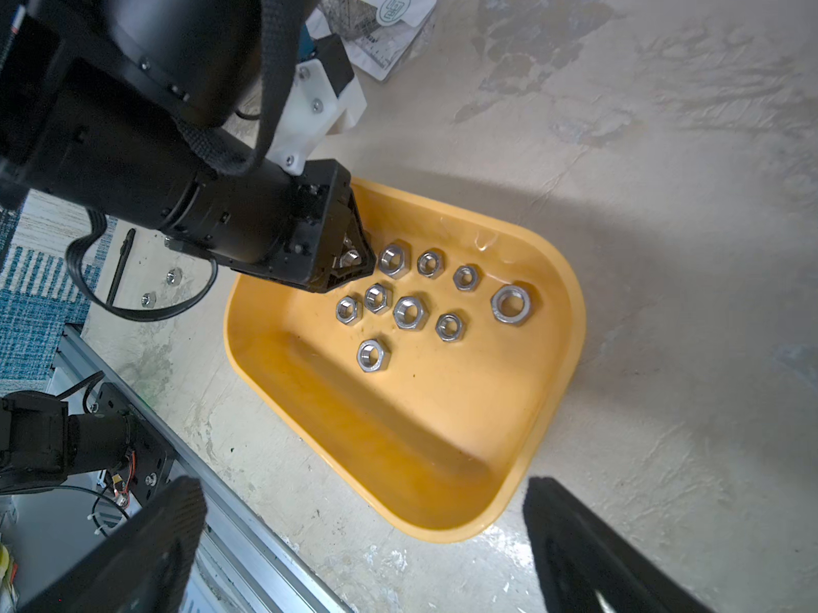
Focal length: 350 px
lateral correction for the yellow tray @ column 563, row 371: right
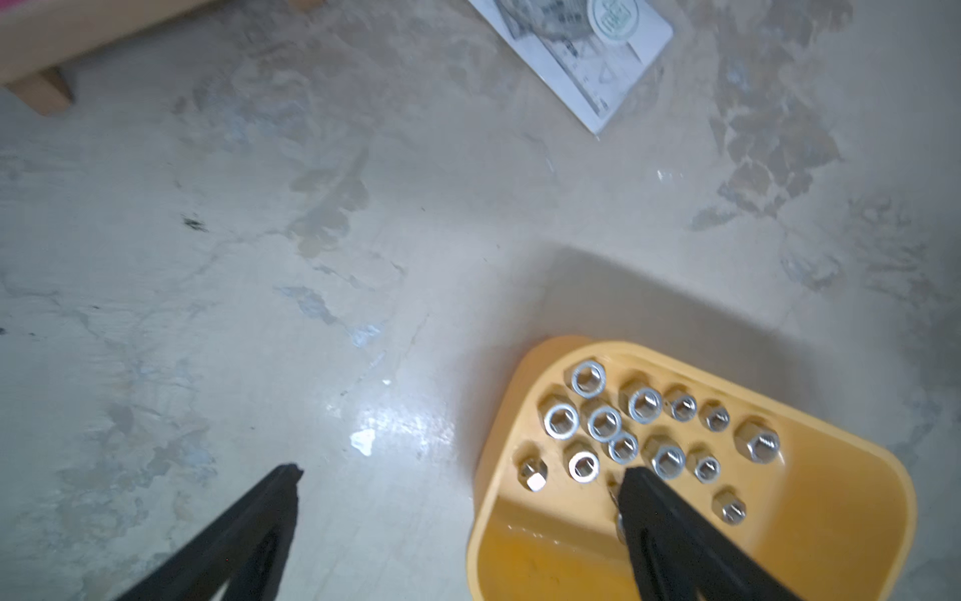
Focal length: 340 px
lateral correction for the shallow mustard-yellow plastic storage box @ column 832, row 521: right
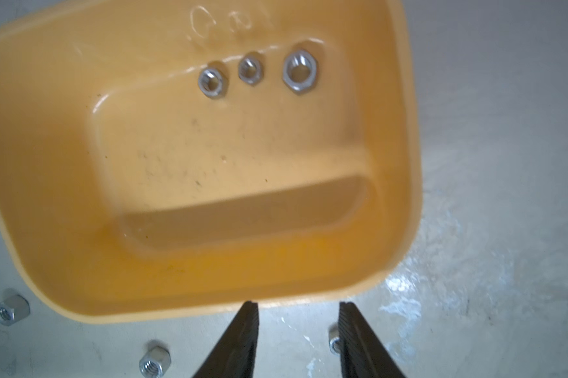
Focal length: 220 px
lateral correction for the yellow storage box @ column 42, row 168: left
